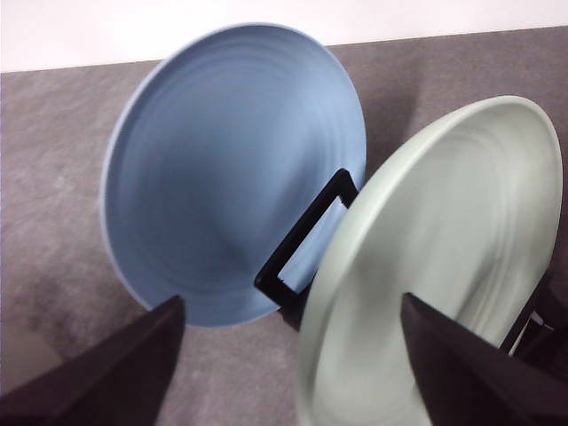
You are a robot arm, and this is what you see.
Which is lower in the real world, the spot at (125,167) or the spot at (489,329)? the spot at (489,329)
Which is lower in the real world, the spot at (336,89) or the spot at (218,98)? the spot at (336,89)
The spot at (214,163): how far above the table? approximately 128 millimetres
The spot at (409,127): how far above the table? approximately 0 millimetres
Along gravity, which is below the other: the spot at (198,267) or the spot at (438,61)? the spot at (438,61)
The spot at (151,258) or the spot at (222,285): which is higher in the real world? the spot at (151,258)
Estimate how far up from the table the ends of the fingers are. approximately 200 millimetres
